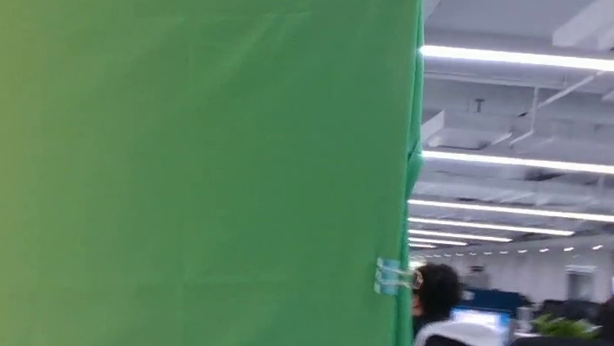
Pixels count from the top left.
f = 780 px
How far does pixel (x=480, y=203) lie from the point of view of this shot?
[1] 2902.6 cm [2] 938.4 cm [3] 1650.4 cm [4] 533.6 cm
4
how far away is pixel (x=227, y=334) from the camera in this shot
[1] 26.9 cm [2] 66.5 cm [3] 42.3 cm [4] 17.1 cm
2
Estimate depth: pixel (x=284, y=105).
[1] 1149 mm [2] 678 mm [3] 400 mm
2
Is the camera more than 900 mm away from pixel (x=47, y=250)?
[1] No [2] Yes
1
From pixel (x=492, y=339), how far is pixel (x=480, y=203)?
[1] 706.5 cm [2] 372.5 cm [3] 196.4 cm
2
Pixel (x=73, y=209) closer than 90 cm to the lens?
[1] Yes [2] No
1
